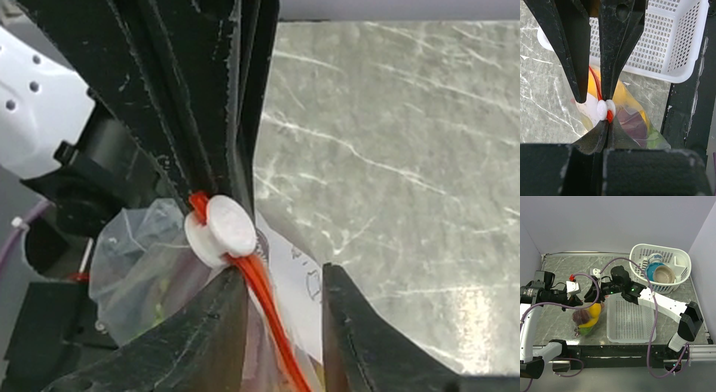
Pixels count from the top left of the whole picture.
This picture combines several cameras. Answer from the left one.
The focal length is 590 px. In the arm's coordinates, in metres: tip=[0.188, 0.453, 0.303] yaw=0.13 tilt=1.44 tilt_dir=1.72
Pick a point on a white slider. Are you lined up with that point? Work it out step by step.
White slider: pixel (218, 231)
Going straight down, the gripper lands at: (291, 300)
Error right in the picture ≈ -0.013 m
Error up in the picture ≈ 0.003 m
Picture right, in the arm's axes = (cos(yaw), sin(yaw)) = (cos(0.13), sin(0.13)) = (0.992, 0.130)
Picture up, in the arm's axes = (-sin(yaw), cos(yaw)) = (-0.130, 0.992)
Move = error right × picture right + error up × picture up = -0.013 × (0.992, 0.130) + 0.003 × (-0.130, 0.992) = (-0.013, 0.001) m
Target = tip + move = (0.188, 0.453) + (-0.013, 0.001) = (0.175, 0.454) m
Distance to move = √((-0.013)² + 0.001²) = 0.013 m
Lined up (within 0.02 m)? 0.013 < 0.02, so yes
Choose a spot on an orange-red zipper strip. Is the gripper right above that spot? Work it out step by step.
Orange-red zipper strip: pixel (287, 354)
Going straight down, the gripper lands at: (291, 300)
Error right in the picture ≈ -0.003 m
Error up in the picture ≈ -0.013 m
Picture right, in the arm's axes = (cos(yaw), sin(yaw)) = (cos(0.13), sin(0.13)) = (0.992, 0.130)
Picture up, in the arm's axes = (-sin(yaw), cos(yaw)) = (-0.130, 0.992)
Move = error right × picture right + error up × picture up = -0.003 × (0.992, 0.130) + (-0.013) × (-0.130, 0.992) = (-0.001, -0.013) m
Target = tip + move = (0.188, 0.453) + (-0.001, -0.013) = (0.187, 0.440) m
Distance to move = √((-0.001)² + (-0.013)²) = 0.013 m
Lined up (within 0.02 m)? 0.013 < 0.02, so yes
